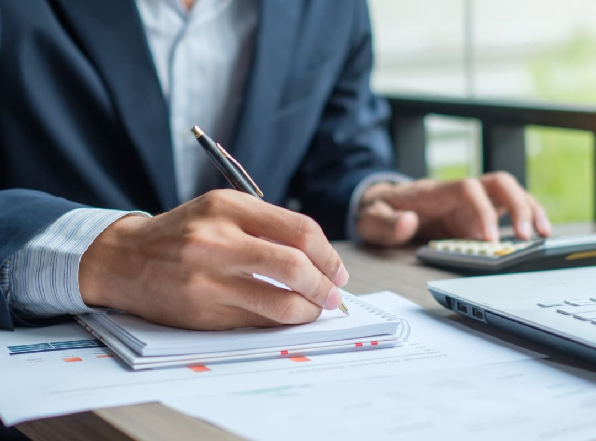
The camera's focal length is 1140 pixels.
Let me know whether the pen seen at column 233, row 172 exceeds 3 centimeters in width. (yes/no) No
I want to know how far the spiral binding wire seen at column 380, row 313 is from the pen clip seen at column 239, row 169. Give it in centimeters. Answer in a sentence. Going straight from the spiral binding wire seen at column 380, row 313 to the pen clip seen at column 239, row 169 covers 11.8 centimeters.
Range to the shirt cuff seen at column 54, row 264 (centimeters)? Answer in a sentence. The shirt cuff seen at column 54, row 264 is at a depth of 62.1 centimeters.
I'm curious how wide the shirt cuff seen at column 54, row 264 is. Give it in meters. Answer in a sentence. A gripper closing on the shirt cuff seen at column 54, row 264 needs an opening of about 0.072 meters.
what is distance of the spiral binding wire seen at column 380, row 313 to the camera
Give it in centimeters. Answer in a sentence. The spiral binding wire seen at column 380, row 313 has a depth from the camera of 60.7 centimeters.
